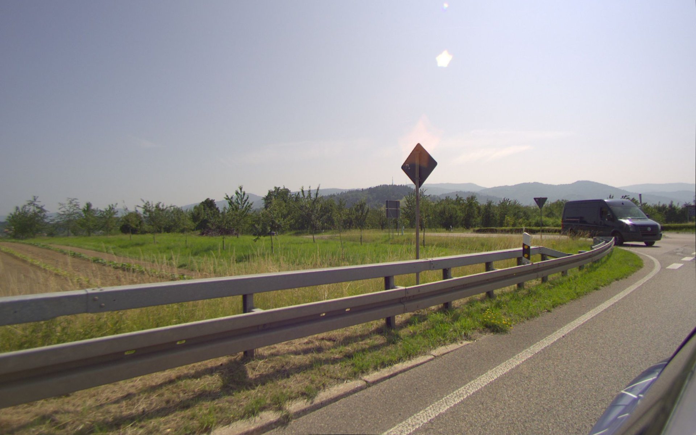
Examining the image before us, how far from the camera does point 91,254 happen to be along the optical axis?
83.9 feet

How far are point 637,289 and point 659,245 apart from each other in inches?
571

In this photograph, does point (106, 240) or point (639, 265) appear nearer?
point (639, 265)

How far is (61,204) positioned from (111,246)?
29.8m

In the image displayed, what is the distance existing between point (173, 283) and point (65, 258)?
14315 mm

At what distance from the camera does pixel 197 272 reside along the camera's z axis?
1788cm

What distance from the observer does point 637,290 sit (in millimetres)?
7326

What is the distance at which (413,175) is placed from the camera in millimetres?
6817

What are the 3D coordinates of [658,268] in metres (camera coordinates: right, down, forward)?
(9.04, 1.53, 10.33)

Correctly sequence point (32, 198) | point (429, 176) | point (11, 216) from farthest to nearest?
1. point (11, 216)
2. point (32, 198)
3. point (429, 176)

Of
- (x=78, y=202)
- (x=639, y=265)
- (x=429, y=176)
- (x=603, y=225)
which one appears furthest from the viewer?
(x=78, y=202)

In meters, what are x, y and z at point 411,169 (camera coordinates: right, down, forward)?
(1.30, -0.80, 6.88)

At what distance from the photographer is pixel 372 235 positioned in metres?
38.3

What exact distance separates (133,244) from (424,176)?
3379 cm

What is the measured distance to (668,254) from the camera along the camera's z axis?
13963 mm

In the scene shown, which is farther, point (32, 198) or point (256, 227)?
point (32, 198)

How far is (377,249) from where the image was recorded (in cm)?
2408

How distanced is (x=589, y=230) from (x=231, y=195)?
3557 cm

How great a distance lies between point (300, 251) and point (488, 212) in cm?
5132

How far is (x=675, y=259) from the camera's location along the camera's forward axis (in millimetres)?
12388

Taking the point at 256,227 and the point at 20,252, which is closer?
the point at 256,227

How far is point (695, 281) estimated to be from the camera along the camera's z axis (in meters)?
8.35

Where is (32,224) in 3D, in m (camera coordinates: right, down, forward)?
(-57.64, 1.92, 66.71)
